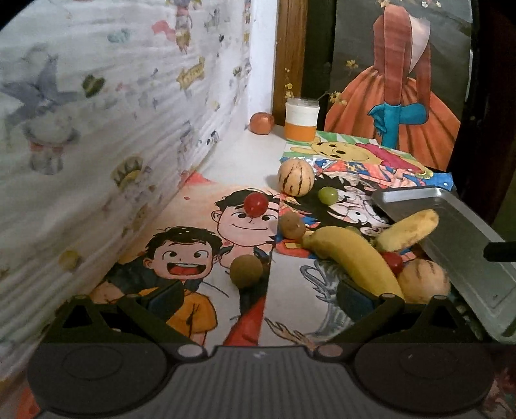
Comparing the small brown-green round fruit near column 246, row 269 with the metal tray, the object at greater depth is the metal tray.
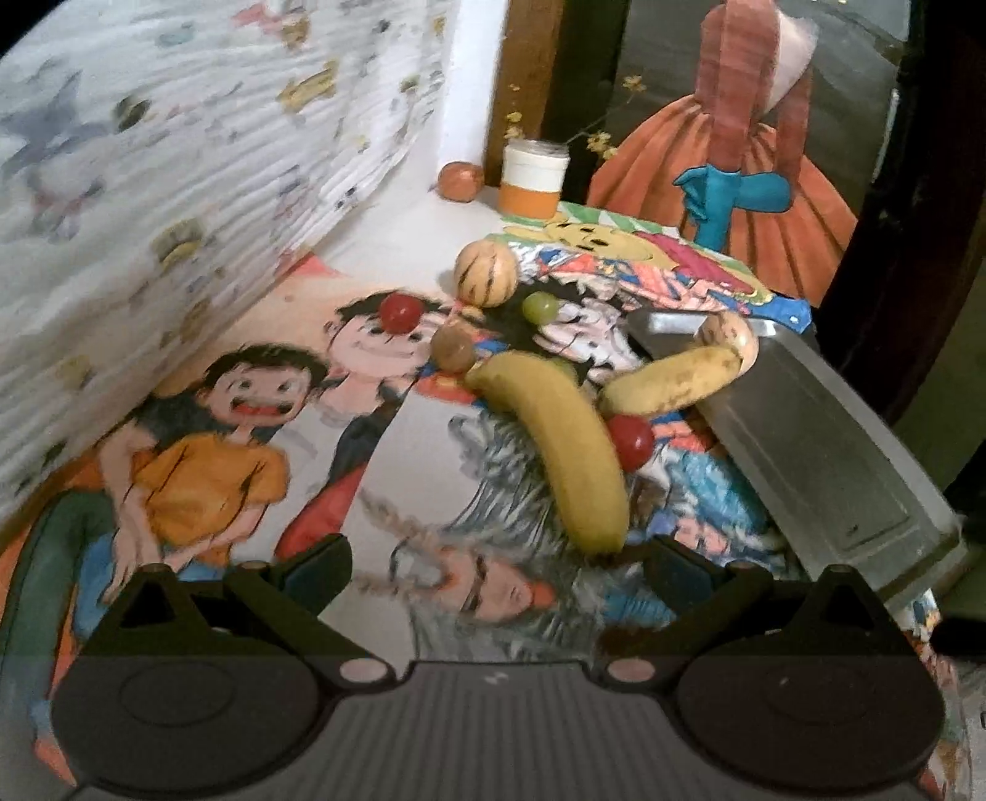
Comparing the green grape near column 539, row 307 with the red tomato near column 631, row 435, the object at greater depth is the green grape.
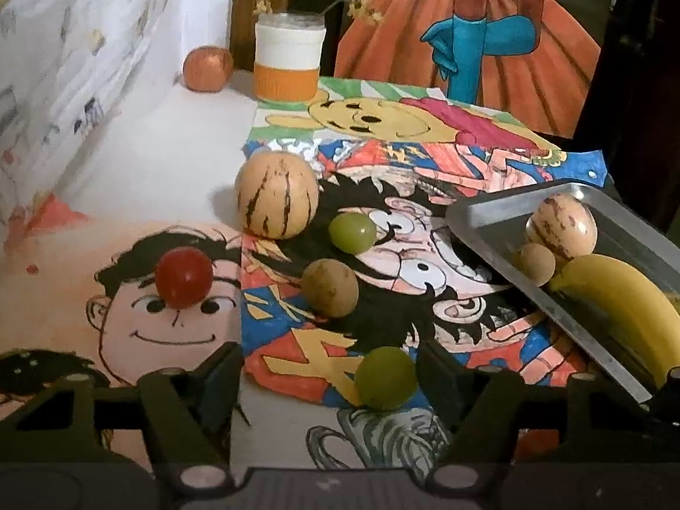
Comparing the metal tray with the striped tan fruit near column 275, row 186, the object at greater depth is the metal tray.
